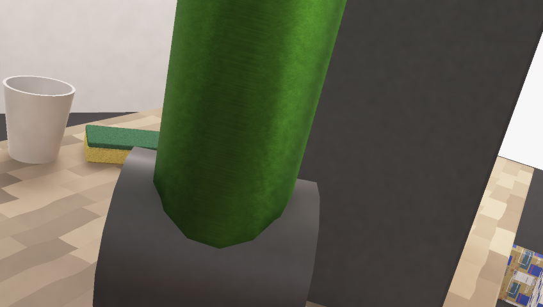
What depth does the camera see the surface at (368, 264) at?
478 millimetres
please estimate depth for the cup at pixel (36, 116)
611 millimetres
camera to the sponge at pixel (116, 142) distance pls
678 millimetres
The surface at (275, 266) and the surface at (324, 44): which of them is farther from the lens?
The surface at (275, 266)
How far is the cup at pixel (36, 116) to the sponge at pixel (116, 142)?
97 millimetres
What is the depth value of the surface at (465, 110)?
428 millimetres
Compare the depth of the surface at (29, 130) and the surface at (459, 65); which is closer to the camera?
The surface at (459, 65)
